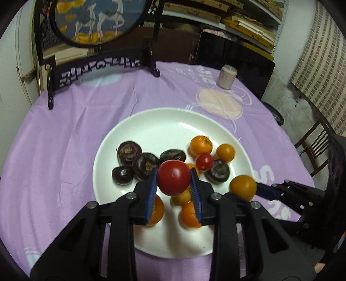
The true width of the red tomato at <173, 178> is 3 cm.
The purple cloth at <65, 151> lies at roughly 19 cm from the camera.
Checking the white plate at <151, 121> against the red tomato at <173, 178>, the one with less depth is the red tomato.
